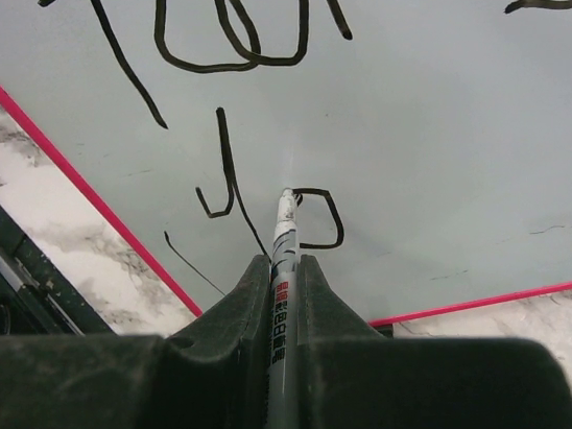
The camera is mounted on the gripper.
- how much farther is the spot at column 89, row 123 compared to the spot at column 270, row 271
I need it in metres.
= 0.036
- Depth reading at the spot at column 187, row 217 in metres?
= 0.203
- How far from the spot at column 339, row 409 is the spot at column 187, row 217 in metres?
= 0.180
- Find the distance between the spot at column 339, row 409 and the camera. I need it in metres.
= 0.032
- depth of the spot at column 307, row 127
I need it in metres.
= 0.169
